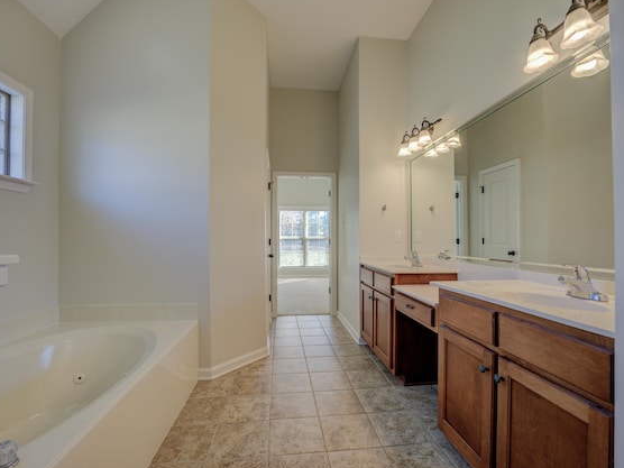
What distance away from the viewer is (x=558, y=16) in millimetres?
1420

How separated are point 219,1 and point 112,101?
1157 mm

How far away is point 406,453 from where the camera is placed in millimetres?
1478

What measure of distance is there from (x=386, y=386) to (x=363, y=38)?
3.23 m

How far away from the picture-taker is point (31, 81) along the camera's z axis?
6.78 feet

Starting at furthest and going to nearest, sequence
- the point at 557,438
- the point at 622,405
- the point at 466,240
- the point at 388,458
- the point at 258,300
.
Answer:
the point at 258,300
the point at 466,240
the point at 388,458
the point at 557,438
the point at 622,405

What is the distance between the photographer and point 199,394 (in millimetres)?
2070

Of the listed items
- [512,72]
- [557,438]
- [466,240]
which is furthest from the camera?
[466,240]

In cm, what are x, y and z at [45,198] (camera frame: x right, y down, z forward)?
(-193, -26, 217)

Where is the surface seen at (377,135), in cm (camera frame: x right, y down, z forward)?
(67, -100, 303)

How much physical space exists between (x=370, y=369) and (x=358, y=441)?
35.3 inches

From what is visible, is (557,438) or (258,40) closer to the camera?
(557,438)

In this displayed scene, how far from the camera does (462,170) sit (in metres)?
2.20

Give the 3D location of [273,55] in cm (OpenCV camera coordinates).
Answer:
(-44, -204, 341)

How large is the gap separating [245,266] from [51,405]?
1.42m

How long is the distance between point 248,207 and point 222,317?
0.93 metres

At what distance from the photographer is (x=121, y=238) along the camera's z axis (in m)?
2.30

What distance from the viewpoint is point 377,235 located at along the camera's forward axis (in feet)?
9.90

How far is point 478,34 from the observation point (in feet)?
6.66

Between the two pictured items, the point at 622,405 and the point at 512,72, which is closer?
the point at 622,405

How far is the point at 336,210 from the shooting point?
4.05m

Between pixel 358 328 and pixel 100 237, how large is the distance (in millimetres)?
2430
